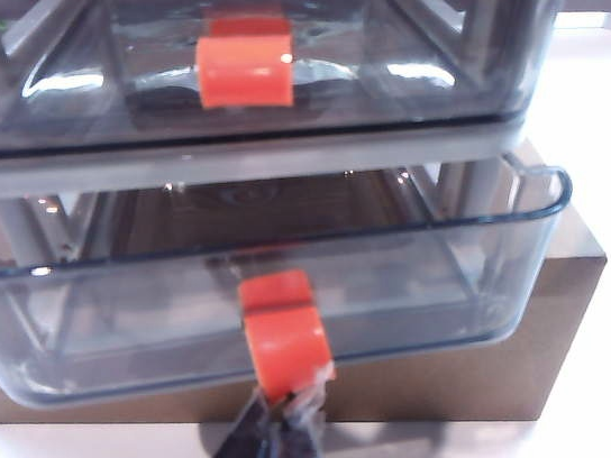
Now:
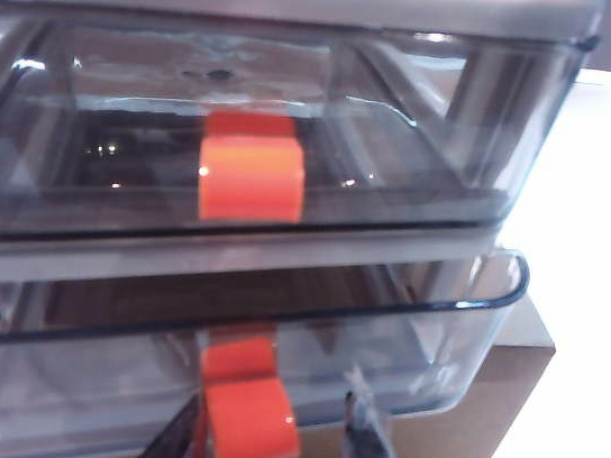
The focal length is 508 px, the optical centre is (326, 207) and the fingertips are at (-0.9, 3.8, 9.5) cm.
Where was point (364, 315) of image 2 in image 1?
[393, 233]
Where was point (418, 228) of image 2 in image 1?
[434, 127]
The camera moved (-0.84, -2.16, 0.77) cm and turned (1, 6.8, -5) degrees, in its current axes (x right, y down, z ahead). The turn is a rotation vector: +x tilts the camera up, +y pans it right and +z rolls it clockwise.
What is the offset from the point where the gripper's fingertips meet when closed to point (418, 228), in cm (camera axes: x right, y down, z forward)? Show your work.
In image 1: (434, 127)
Lens distortion: small
With the camera's turn undone = (434, 127) rotated by (-1, -6.8, 5) degrees = (378, 144)
Disparity in y = 144 - 228 = -84 px
Pixels from centre = 144 - 207 = -63 px
Depth = (focal length · move down - pixels from centre · move ahead) / disparity = (508 · (-2.16) - (-63) · 0.77) / (-84) = (-1097.28 - (-48.51)) / (-84) = -1048.77 / (-84) = 12.5 cm
Right of the camera = (x - centre x) · depth / focal length = (418 - 326) · 12.5 / 508 = 2.3 cm
Down from the camera = (y - centre y) · depth / focal length = (228 - 207) · 12.5 / 508 = 0.5 cm
From the fingertips = (right, down, depth) - fingertips = (2.3, 0.5, 12.5) - (-0.9, 3.8, 9.5) = (3.2, -3.3, 3.0) cm
Would closing now pinch that exact spot? no
